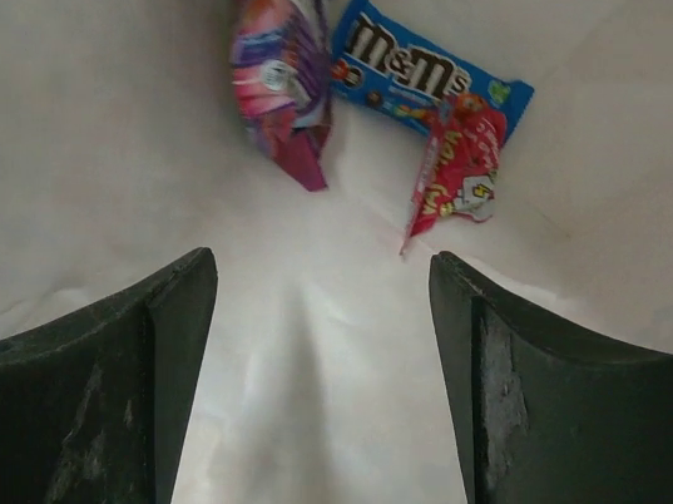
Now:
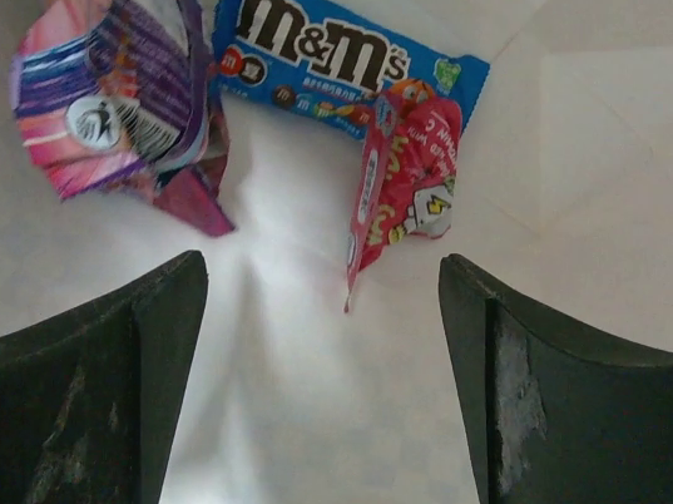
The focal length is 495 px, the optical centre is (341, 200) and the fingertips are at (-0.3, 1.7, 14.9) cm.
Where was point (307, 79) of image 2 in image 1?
[392, 87]
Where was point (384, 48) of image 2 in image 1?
[451, 69]
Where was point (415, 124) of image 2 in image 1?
[469, 127]
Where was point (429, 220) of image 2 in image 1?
[473, 201]
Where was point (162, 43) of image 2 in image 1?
[311, 41]
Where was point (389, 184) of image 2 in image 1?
[444, 168]
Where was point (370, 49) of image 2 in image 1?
[441, 69]
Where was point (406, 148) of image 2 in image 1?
[460, 142]
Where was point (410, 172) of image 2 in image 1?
[461, 161]
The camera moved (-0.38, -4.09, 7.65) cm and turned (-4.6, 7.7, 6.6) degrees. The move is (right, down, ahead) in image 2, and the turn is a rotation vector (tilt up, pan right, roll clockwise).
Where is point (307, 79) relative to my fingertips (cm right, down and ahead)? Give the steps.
Match in image 1: (392, 87)
Lens distortion: small
Corrected for the turn = (392, 87) rotated by (4.6, -7.7, -6.6) degrees = (310, 43)
Shift in y = 43 - 79 = -36 px
Pixels from centre = 43 - 200 = -157 px
Depth = (focal length * move down - pixels from centre * move ahead) / shift = (495 * (-4.09) - (-157) * 7.65) / (-36) = (-2024.55 - (-1201.05)) / (-36) = -823.5 / (-36) = 22.9 cm
Right of the camera = (x - centre x) * depth / focal length = (307 - 341) * 22.9 / 495 = -1.6 cm
Down from the camera = (y - centre y) * depth / focal length = (79 - 200) * 22.9 / 495 = -5.6 cm
From the fingertips = (right, down, depth) - fingertips = (-1.6, -5.6, 22.9) - (-0.3, 1.7, 14.9) = (-1.3, -7.3, 8.0) cm
Would the fingertips close on that exact spot? no
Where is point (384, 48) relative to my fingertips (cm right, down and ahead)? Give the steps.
Match in image 1: (451, 69)
Lens distortion: small
Corrected for the turn = (451, 69) rotated by (4.6, -7.7, -6.6) degrees = (367, 20)
Shift in y = 20 - 48 = -28 px
Pixels from centre = 20 - 200 = -180 px
Depth = (focal length * move down - pixels from centre * move ahead) / shift = (495 * (-4.09) - (-180) * 7.65) / (-28) = (-2024.55 - (-1377)) / (-28) = -647.55 / (-28) = 23.1 cm
Right of the camera = (x - centre x) * depth / focal length = (384 - 341) * 23.1 / 495 = 2.0 cm
Down from the camera = (y - centre y) * depth / focal length = (48 - 200) * 23.1 / 495 = -7.1 cm
From the fingertips = (right, down, depth) - fingertips = (2.0, -7.1, 23.1) - (-0.3, 1.7, 14.9) = (2.3, -8.8, 8.2) cm
Would the fingertips close on that exact spot? no
